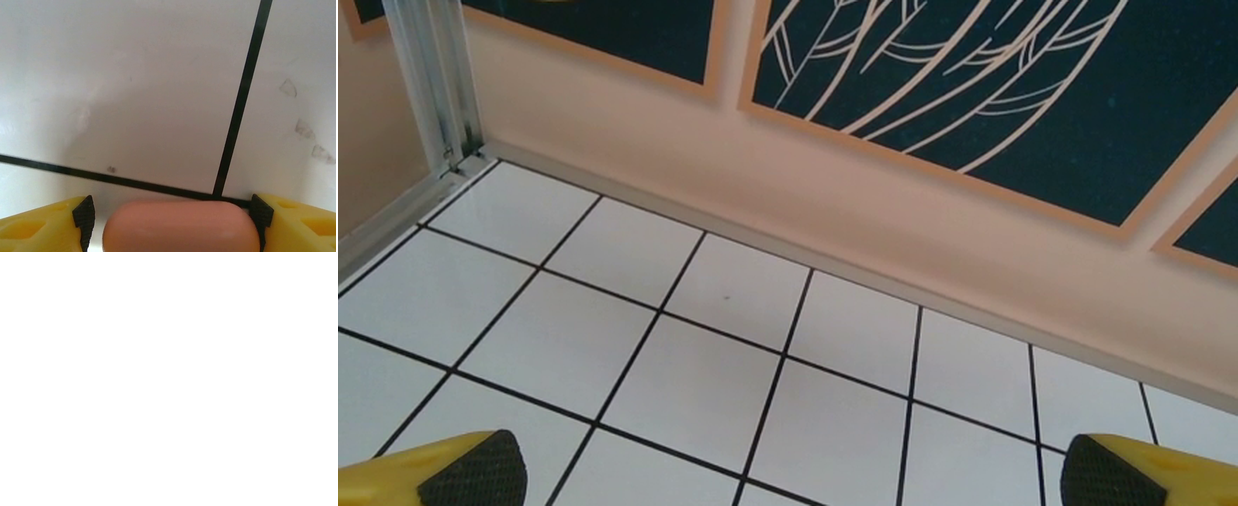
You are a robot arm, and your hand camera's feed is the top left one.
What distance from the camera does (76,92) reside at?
3.36 inches

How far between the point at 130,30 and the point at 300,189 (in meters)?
0.092

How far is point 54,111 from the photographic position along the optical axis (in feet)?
0.287

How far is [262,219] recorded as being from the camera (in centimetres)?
8.2

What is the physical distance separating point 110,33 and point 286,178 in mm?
90

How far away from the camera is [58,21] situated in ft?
0.261

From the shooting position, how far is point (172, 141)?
88 millimetres

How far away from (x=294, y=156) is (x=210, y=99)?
0.041 metres

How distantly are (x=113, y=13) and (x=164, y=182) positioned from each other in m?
0.068

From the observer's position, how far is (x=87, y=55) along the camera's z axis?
0.082m

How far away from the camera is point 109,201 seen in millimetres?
96

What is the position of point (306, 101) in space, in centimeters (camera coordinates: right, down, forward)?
(5.2, -0.9, 8.2)

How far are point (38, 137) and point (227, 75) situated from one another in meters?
0.080

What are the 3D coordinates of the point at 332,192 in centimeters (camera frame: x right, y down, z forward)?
(6.8, 2.7, 9.0)

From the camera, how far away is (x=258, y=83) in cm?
8.1

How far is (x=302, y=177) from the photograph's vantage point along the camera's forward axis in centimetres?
8.9

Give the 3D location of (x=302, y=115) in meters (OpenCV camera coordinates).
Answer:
(0.051, -0.004, 0.083)

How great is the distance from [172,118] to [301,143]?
0.051 meters
